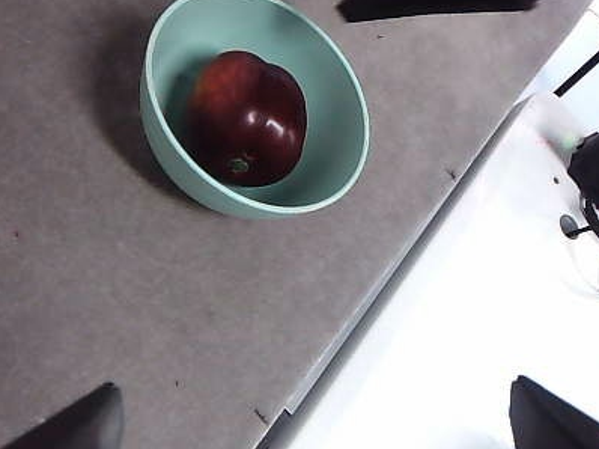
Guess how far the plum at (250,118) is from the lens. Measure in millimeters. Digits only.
322
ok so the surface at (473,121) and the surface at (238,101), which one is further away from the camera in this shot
surface at (473,121)
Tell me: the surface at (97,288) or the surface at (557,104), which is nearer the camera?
surface at (97,288)
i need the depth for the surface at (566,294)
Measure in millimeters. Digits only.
484
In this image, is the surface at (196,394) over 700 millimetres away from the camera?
No
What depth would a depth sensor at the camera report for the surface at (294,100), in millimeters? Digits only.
338
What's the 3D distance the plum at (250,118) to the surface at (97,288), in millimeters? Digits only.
106
